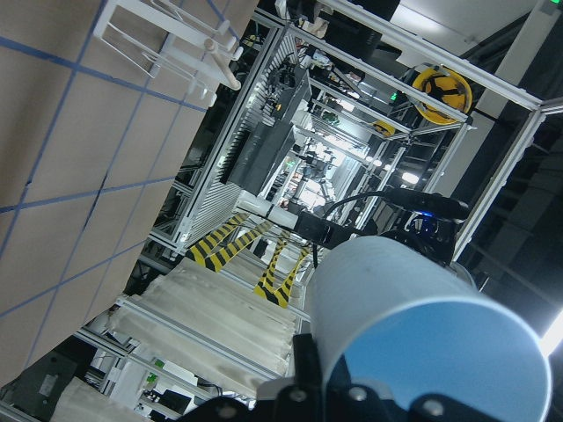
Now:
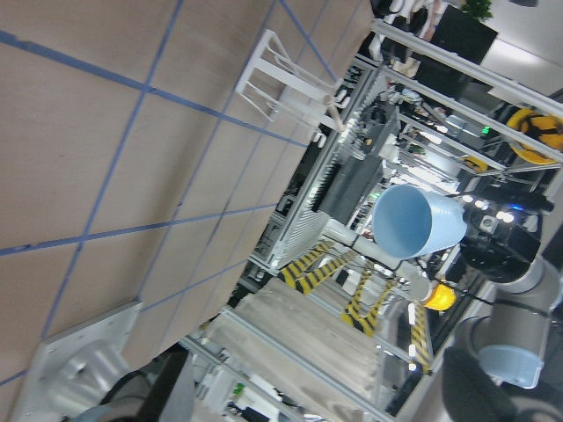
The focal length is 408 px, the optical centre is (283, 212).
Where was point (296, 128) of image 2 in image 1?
[189, 89]
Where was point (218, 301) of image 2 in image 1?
[111, 292]
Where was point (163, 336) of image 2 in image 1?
[35, 342]
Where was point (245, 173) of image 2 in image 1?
[126, 142]
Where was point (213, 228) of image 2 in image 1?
[89, 209]
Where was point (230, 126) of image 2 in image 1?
[94, 81]
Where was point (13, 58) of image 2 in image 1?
out of view
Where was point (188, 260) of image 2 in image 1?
[58, 250]
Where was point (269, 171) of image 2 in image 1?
[160, 140]
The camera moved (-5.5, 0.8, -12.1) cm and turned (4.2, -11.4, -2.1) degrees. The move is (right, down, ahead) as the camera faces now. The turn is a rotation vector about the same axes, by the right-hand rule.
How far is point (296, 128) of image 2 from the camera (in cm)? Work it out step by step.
In image 1: (189, 89)
Lens distortion: small
With the camera's turn undone = (189, 89) rotated by (-4.2, 11.4, 2.1) degrees = (277, 122)
Disparity in x = 277 − 296 = -19 px
Pixels from centre = 277 − 283 = -6 px
Depth = (focal length × move right − pixels from centre × move ahead) / disparity = (408 × (-5.5) − (-6) × (-12.1)) / (-19) = (-2244 − 72.6) / (-19) = -2316.6 / (-19) = 121.9 cm
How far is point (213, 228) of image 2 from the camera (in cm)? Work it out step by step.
In image 1: (89, 209)
Lens distortion: small
With the camera's turn undone = (89, 209) rotated by (-4.2, 11.4, 2.1) degrees = (181, 233)
Disparity in x = 181 − 213 = -32 px
Pixels from centre = 181 − 283 = -102 px
Depth = (focal length × move right − pixels from centre × move ahead) / disparity = (408 × (-5.5) − (-102) × (-12.1)) / (-32) = (-2244 − 1234.2) / (-32) = -3478.2 / (-32) = 108.7 cm
